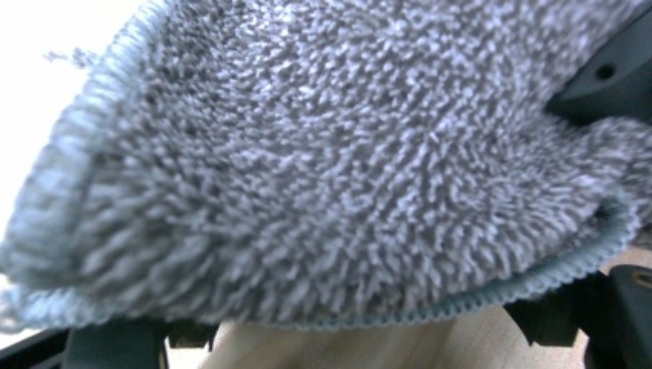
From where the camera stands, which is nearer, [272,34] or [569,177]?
[569,177]

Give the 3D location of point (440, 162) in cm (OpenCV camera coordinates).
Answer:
(2.2, -0.4, 6.5)

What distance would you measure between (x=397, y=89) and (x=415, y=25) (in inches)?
0.64

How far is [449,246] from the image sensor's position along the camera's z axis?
2.30 inches

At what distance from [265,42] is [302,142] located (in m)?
0.03

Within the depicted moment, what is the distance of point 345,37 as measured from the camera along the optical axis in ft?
0.26

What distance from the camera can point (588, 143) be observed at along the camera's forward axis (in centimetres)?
6.3

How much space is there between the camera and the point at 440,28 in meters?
0.07

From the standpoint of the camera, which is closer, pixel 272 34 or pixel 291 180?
pixel 291 180

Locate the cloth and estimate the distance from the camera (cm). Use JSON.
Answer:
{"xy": [323, 162], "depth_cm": 6.6}

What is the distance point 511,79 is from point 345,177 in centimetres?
4.0

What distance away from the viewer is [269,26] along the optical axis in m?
0.08

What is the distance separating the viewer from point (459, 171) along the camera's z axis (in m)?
0.07

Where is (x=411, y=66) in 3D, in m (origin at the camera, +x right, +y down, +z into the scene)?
(0.018, -0.025, 0.072)

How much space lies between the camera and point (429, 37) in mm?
72

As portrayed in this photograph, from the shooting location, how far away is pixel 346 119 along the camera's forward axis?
71 mm
